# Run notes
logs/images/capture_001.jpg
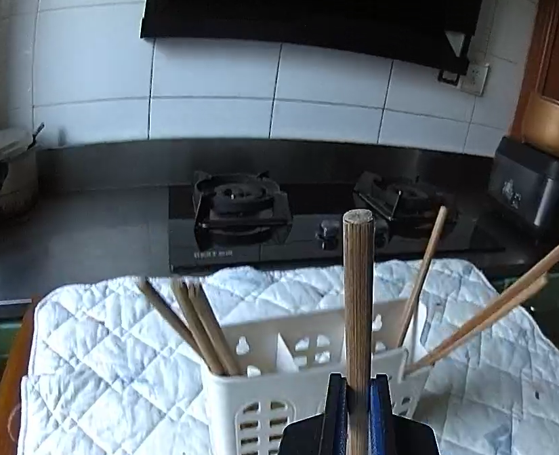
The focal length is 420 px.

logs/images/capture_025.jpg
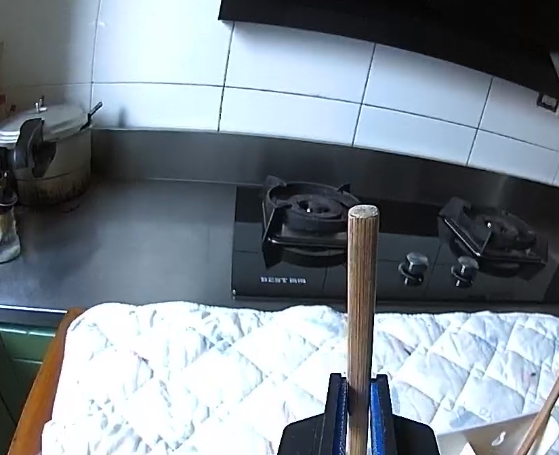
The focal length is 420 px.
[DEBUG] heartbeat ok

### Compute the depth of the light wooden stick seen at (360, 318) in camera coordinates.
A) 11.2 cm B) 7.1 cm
A

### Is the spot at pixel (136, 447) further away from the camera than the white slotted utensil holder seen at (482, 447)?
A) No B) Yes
B

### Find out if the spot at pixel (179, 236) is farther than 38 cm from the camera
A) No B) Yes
B

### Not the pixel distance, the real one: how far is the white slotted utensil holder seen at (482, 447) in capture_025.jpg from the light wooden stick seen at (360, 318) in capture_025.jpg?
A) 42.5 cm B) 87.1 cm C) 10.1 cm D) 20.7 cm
D

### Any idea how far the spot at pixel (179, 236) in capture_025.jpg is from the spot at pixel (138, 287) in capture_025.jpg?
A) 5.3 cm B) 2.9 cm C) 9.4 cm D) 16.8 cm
D

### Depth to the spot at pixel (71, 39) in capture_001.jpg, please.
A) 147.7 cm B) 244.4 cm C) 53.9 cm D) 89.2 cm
D

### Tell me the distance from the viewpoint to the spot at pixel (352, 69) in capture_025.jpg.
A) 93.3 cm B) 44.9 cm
A

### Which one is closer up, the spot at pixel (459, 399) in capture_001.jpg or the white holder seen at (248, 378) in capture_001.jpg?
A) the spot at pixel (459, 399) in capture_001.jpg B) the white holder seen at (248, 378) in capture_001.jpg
B

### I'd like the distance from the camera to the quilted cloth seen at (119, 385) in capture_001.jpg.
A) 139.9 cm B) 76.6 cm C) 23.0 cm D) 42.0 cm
D

